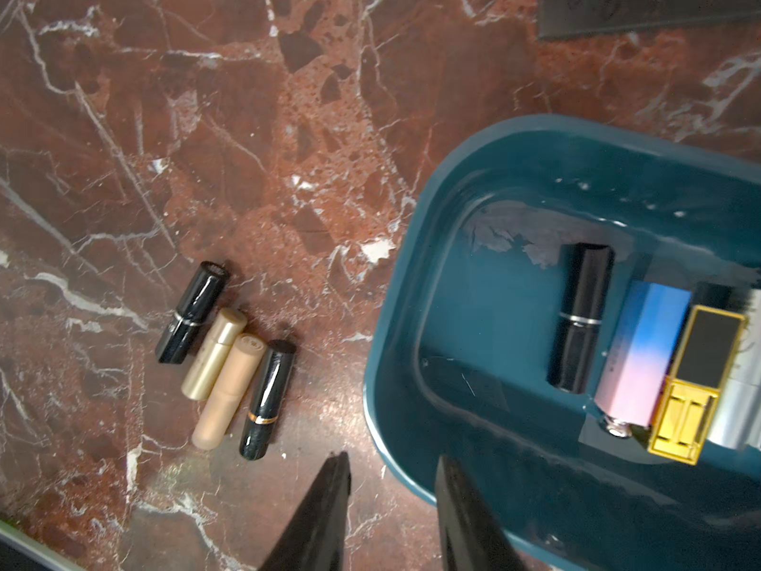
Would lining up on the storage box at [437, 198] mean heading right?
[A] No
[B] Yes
B

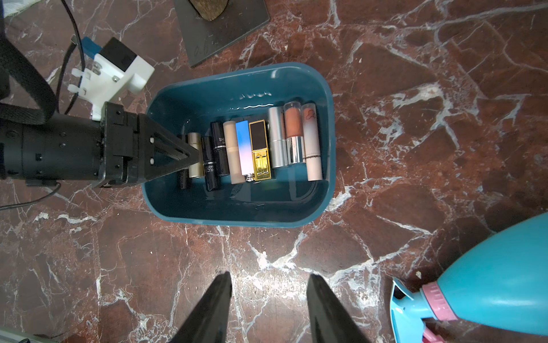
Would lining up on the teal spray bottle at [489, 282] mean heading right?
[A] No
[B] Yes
B

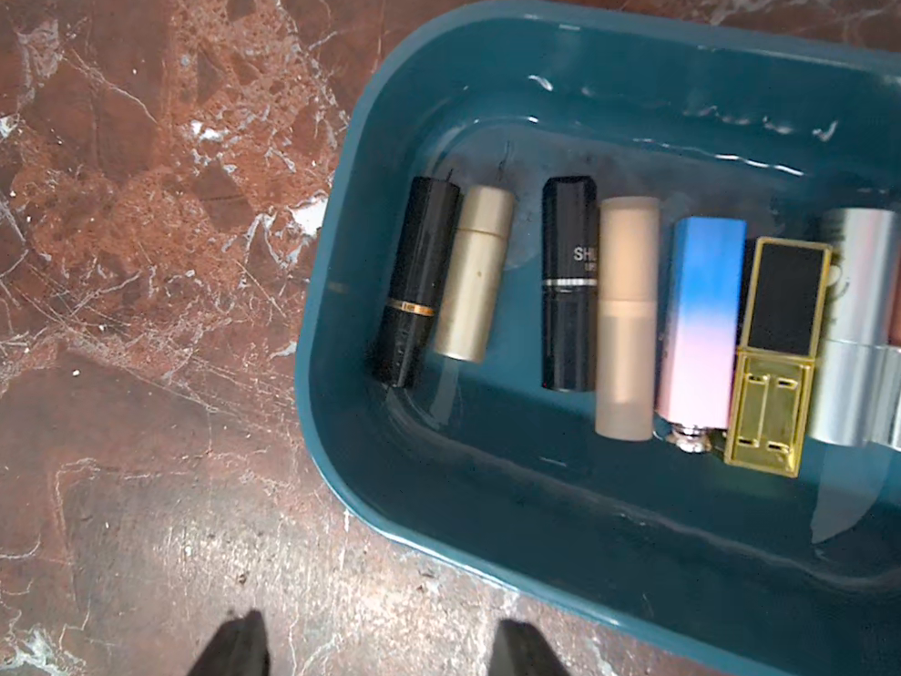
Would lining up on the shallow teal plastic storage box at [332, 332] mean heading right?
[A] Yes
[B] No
B

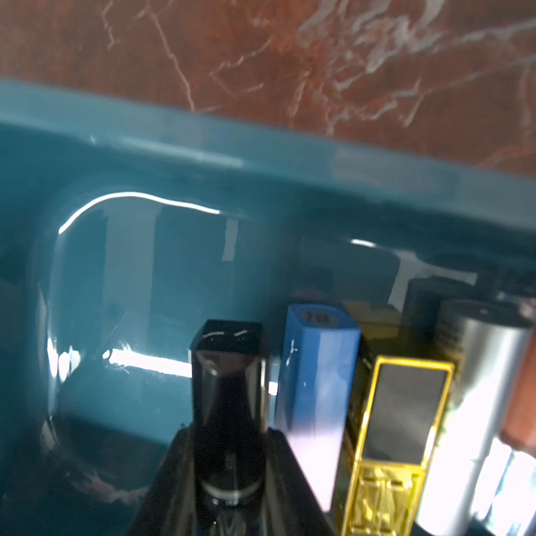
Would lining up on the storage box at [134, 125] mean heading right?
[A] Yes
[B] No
B

